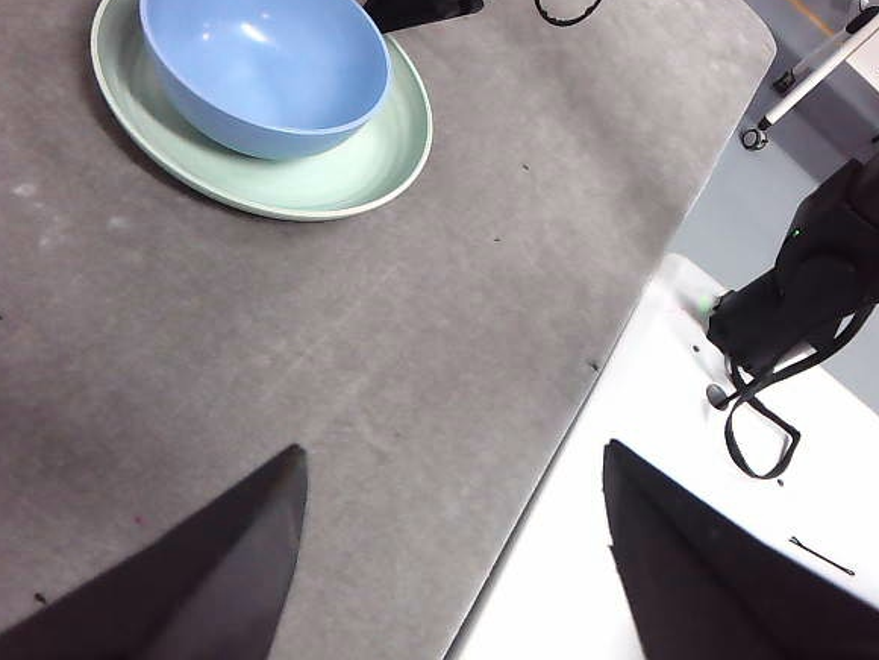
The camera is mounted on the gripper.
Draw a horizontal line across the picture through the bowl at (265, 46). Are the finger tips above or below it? Below
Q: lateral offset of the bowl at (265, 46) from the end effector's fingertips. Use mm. Left: 125 millimetres
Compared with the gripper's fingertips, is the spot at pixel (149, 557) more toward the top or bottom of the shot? Bottom
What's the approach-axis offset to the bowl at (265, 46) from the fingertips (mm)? 372 millimetres
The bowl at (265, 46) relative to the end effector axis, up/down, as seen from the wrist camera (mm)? Up: 66 millimetres
